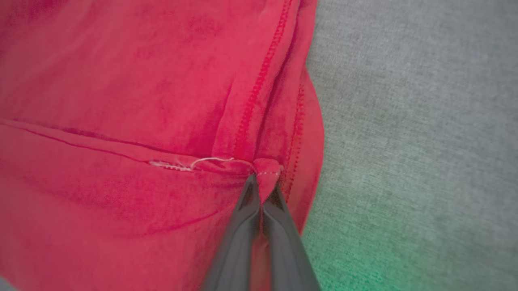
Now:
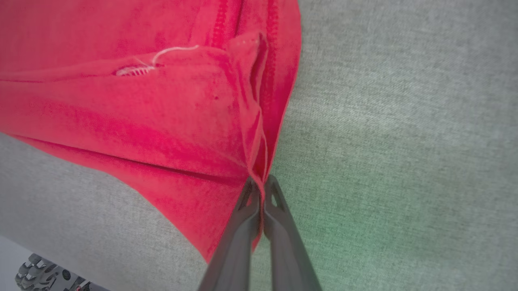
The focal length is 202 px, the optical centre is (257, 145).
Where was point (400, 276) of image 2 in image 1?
out of view
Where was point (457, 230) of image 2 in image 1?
out of view
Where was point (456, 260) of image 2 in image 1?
out of view
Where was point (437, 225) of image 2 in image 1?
out of view
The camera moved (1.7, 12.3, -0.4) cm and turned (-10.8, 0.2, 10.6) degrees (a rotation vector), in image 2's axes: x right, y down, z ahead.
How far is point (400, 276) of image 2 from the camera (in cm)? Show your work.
In image 1: out of view, so can't triangulate
Estimated depth ≈ 10.0 cm
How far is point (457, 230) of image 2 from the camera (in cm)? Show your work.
In image 1: out of view, so can't triangulate
Estimated depth ≈ 9.3 cm
